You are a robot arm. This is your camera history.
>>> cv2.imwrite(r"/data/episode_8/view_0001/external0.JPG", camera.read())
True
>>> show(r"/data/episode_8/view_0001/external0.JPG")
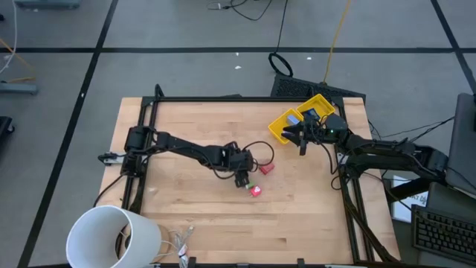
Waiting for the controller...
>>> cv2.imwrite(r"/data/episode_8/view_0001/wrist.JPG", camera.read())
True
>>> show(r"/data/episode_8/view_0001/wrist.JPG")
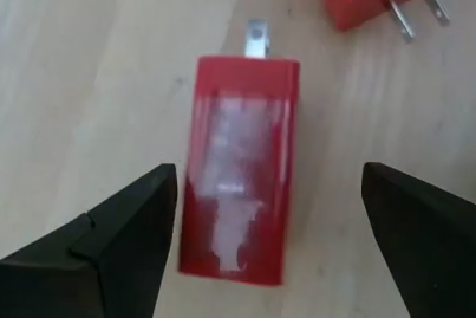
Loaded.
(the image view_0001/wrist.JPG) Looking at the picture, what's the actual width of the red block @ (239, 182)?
I'd estimate 2.8 centimeters.
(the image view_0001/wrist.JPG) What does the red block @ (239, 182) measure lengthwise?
around 5.8 centimeters
